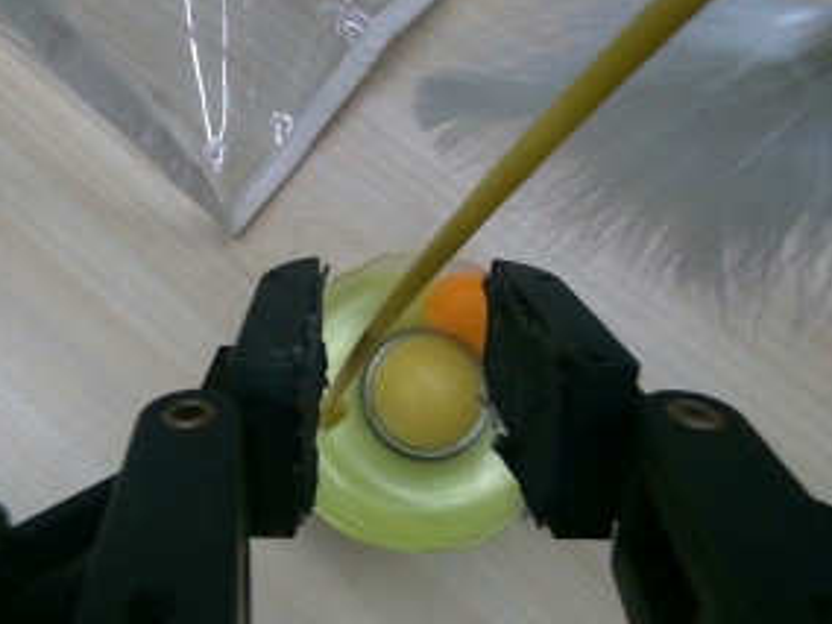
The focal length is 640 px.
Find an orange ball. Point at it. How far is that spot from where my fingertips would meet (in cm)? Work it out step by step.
Where the fingertips would meet: at (400, 321), depth ≈ 11.2 cm
Orange ball: at (458, 309), depth ≈ 18.0 cm
Forward = object depth − fingertip depth = 18.0 − 11.2 = 6.8 cm
Right of the fingertips ≈ 2.2 cm
Down from the fingertips ≈ 0.2 cm
Total distance = √(forward² + right² + down²) = √(6.8² + 2.2² + 0.2²) = 7.1 cm
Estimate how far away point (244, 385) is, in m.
0.077
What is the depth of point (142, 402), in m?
0.229
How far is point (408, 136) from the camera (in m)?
0.253
